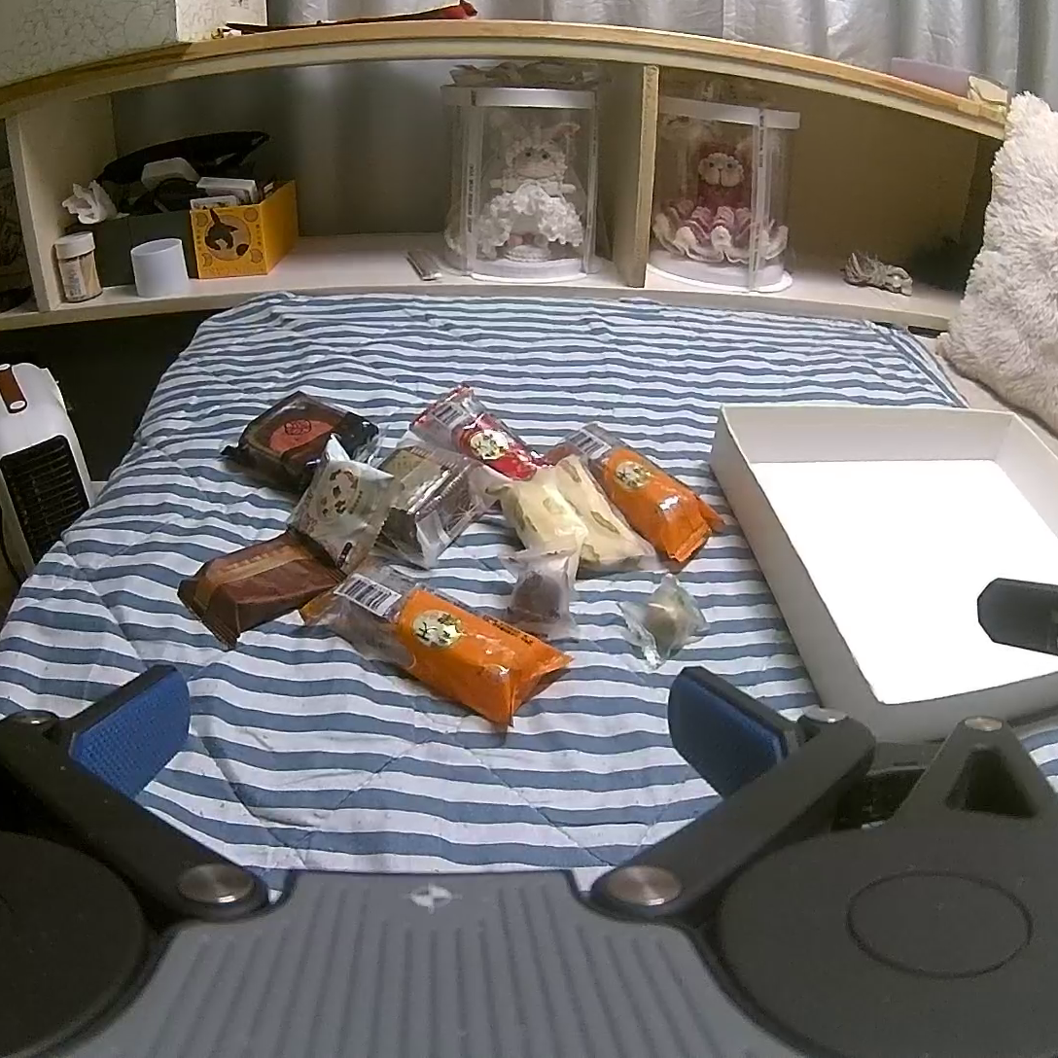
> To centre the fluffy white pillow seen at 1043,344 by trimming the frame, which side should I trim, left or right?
left
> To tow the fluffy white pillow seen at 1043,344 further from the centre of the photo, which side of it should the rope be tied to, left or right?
right
